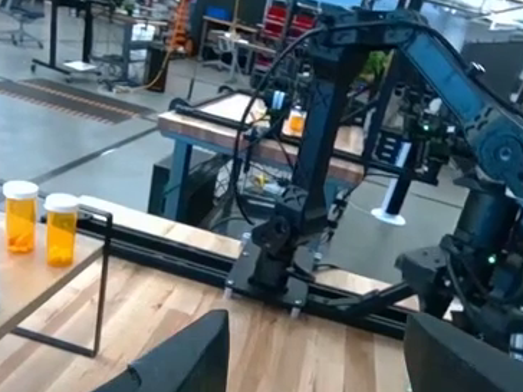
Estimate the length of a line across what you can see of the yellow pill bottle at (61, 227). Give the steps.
Actual size ≈ 6.6 cm
Opposite edges: (61, 194), (61, 266)
Size in pixels = 266 − 194 = 72 px
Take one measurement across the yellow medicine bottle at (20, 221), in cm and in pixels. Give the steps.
Actual size ≈ 6.6 cm
Opposite edges: (20, 181), (20, 253)
Size in pixels = 253 − 181 = 72 px
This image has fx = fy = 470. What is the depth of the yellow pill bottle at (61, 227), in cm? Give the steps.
Depth = focal length × actual size ÷ size in pixels = 470 × 6.6 ÷ 72 = 43.1 cm
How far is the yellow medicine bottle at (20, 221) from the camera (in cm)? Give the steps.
Depth = focal length × actual size ÷ size in pixels = 470 × 6.6 ÷ 72 = 43.1 cm
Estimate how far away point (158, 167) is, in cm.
217.2
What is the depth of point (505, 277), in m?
0.509
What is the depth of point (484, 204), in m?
0.525
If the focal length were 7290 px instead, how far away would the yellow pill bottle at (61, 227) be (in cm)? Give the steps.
Depth = focal length × actual size ÷ size in pixels = 7290 × 6.6 ÷ 72 = 668.2 cm
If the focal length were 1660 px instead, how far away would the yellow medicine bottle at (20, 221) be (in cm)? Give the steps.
Depth = focal length × actual size ÷ size in pixels = 1660 × 6.6 ÷ 72 = 152.2 cm
